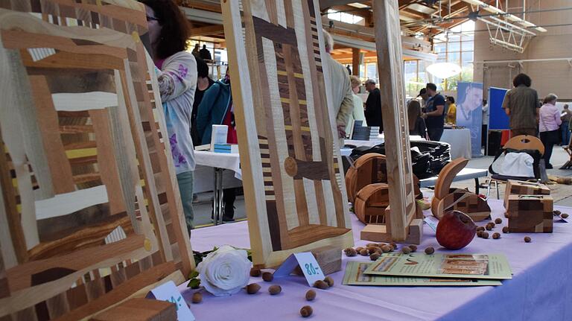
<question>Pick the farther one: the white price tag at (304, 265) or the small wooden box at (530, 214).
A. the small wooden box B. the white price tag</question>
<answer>A.</answer>
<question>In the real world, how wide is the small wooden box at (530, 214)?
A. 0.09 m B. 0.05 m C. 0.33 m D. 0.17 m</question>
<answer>A.</answer>
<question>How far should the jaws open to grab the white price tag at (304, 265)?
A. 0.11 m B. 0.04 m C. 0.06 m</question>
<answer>C.</answer>
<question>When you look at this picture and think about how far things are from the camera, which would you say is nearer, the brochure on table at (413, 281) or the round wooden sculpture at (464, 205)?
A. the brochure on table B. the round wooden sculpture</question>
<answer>A.</answer>
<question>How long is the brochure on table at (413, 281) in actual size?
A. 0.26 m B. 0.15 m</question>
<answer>A.</answer>
